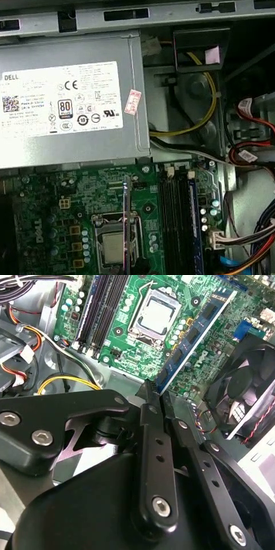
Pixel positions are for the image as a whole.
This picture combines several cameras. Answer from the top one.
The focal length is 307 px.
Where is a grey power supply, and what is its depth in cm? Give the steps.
Pixel: (40, 102)
Opposite edges: (36, 38), (46, 164)
Apparent size = √((46 - 36)² + (164 - 38)²) = 126 px
Real size ≈ 8.0 cm
Distance = focal length × real size / apparent size = 307 × 8.0 / 126 = 19.5 cm
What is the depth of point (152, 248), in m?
0.33
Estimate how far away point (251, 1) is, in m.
0.18
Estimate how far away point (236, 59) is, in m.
0.32
